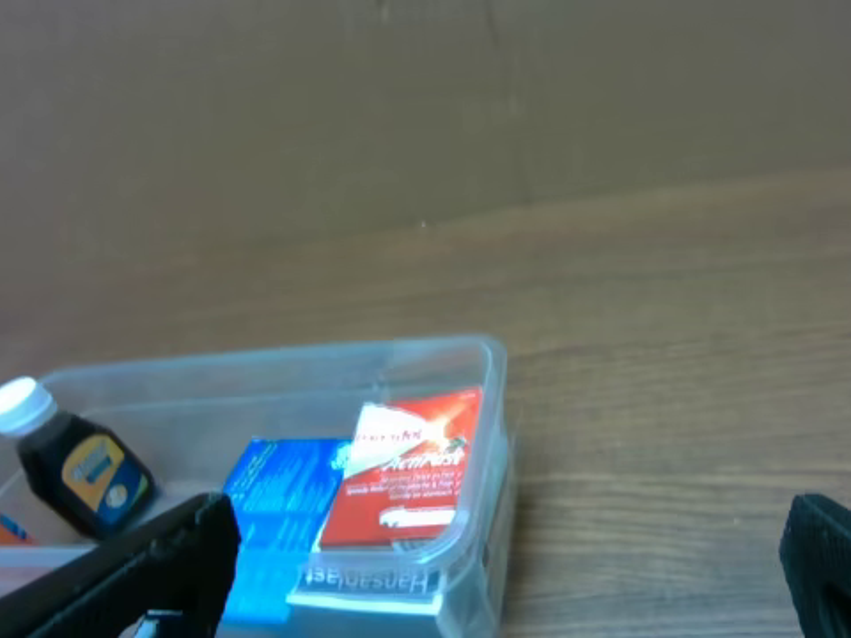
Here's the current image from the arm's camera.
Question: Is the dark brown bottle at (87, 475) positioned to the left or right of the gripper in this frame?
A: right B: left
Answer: B

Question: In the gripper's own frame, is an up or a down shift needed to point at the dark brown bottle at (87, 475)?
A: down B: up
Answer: A

